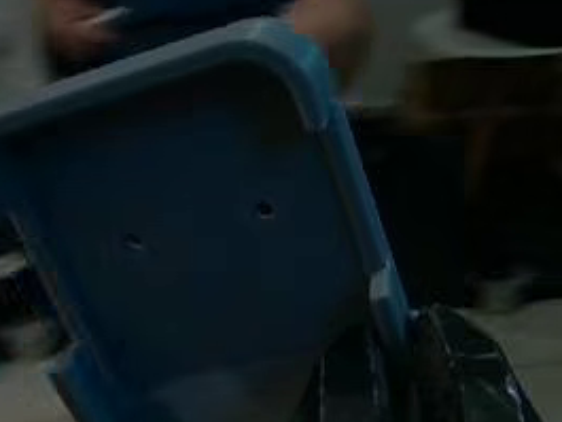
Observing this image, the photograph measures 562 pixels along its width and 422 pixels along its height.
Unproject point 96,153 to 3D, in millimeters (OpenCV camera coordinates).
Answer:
(-24, -8, 115)

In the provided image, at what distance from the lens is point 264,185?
112 mm

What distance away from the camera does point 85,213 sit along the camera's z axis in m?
0.119

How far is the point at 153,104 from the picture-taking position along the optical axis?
11.1 cm

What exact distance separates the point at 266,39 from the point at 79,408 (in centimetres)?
6.0

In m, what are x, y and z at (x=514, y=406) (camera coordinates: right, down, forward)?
(0.022, 0.019, 0.081)

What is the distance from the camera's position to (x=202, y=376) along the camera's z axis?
0.127 meters

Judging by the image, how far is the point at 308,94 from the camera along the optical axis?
0.100 metres

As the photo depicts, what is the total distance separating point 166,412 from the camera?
0.129m

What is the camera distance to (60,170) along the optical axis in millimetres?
118

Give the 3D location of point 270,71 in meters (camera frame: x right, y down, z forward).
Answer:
(-0.001, -0.017, 0.105)

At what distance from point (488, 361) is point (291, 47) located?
4.2 centimetres

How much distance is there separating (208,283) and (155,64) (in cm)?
3.2

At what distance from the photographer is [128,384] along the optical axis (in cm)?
13.0

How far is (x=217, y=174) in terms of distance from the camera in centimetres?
11.3
